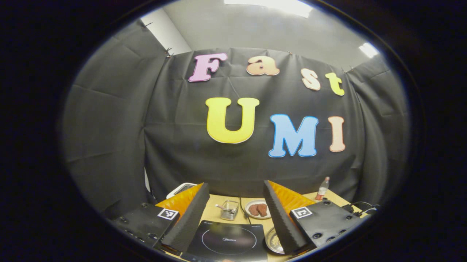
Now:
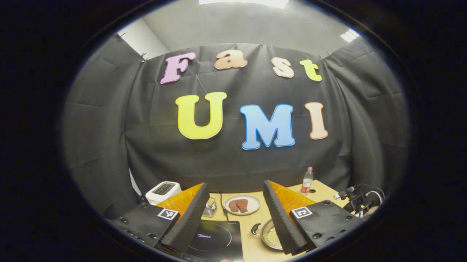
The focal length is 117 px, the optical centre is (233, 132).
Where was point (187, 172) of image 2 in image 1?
[209, 174]
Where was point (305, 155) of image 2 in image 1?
[323, 166]
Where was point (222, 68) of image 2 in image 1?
[255, 73]
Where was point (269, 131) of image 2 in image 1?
[294, 141]
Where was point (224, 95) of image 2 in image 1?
[257, 102]
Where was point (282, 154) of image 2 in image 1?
[304, 164]
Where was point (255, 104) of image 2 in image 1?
[285, 114]
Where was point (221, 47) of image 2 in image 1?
[252, 52]
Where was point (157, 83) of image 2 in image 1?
[185, 80]
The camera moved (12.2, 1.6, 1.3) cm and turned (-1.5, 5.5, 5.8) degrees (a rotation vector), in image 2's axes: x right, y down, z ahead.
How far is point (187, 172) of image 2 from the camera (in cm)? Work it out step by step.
In image 1: (209, 174)
Lens distortion: too large to triangulate
Depth ≈ 75.1 cm
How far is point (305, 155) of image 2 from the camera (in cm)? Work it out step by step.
In image 1: (323, 166)
Lens distortion: too large to triangulate
Depth ≈ 76.2 cm
